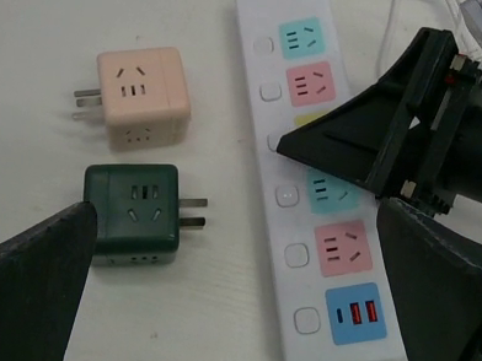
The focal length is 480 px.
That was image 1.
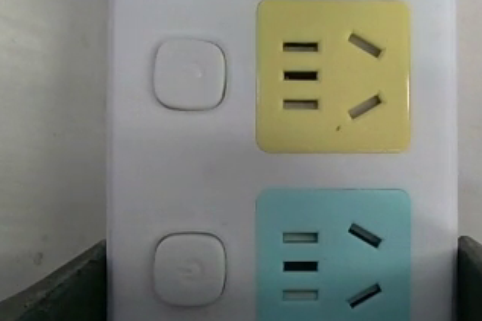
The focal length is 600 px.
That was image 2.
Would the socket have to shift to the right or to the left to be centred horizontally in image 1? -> Left
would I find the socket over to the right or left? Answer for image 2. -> Right
